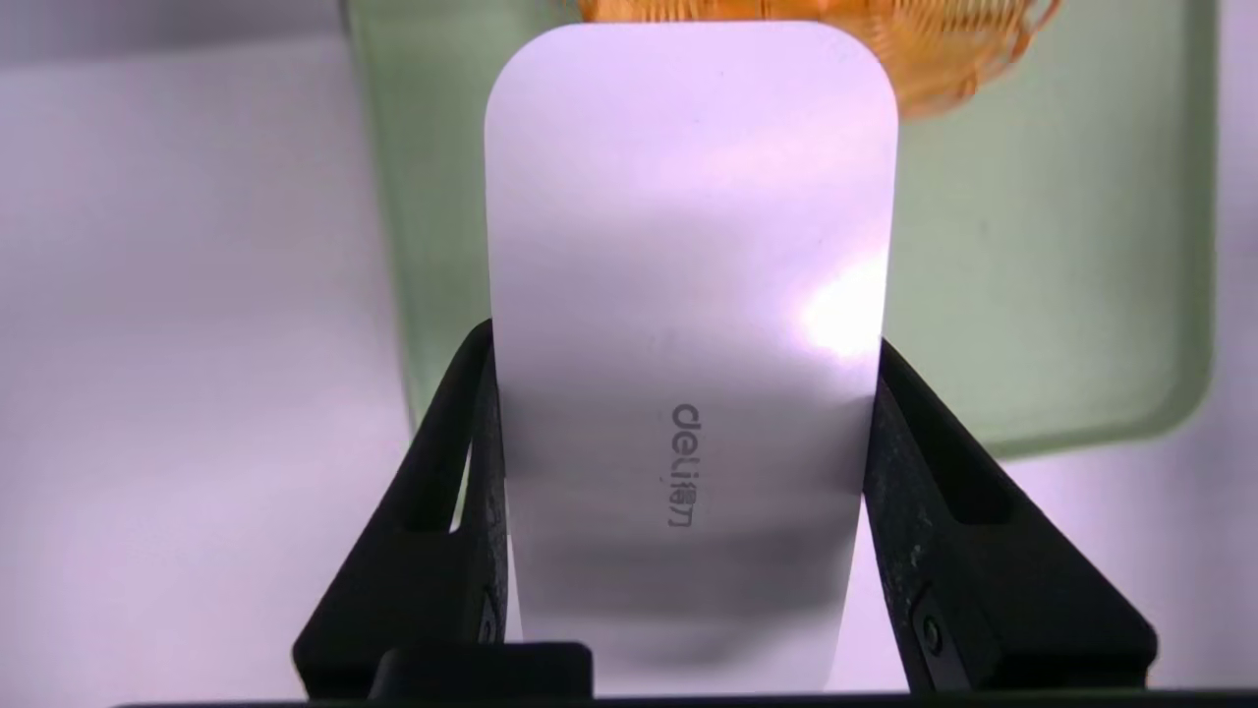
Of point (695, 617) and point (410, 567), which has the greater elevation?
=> point (410, 567)
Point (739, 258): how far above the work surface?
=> around 0.184 m
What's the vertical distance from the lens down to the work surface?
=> around 0.289 m
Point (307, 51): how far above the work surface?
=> around 0.000 m
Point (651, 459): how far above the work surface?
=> around 0.177 m
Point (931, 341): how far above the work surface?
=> around 0.000 m
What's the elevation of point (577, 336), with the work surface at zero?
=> around 0.179 m
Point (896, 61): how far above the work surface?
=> around 0.021 m
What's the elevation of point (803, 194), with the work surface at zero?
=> around 0.187 m
